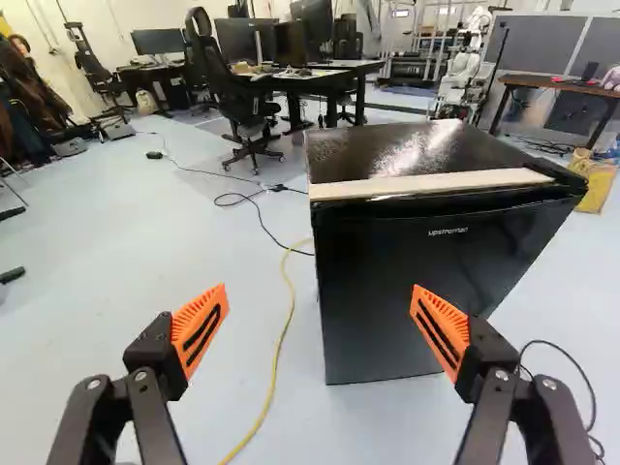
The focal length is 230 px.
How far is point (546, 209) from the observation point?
0.393 metres

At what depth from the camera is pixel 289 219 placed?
172.2 cm

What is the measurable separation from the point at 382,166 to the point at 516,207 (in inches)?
9.46

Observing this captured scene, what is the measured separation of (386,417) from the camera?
795 millimetres

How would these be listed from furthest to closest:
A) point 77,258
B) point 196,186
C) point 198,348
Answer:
1. point 196,186
2. point 77,258
3. point 198,348

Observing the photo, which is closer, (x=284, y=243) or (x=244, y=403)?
(x=244, y=403)

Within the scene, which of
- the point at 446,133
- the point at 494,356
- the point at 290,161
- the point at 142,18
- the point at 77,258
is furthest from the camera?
the point at 142,18

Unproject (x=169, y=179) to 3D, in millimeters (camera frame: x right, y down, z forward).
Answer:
(-1502, -619, 2310)

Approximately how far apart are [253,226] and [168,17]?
204.49 inches

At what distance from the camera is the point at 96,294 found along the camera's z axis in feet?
4.110

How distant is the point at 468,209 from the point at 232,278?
1203 millimetres

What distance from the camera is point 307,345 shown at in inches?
39.28

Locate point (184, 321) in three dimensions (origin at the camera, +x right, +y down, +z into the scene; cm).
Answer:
(-8.0, 4.7, 13.7)

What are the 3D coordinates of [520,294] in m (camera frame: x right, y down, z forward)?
(1.024, 0.267, 1.160)

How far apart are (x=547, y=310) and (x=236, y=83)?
2.455 m

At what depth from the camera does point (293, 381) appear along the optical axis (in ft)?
2.928

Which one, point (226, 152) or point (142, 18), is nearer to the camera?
point (226, 152)

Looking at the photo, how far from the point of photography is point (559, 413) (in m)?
0.086

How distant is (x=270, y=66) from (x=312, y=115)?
167.0 cm

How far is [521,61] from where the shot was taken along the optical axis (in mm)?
2337

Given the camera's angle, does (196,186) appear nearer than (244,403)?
No

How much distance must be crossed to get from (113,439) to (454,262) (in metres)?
0.513

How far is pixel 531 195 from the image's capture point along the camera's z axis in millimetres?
386
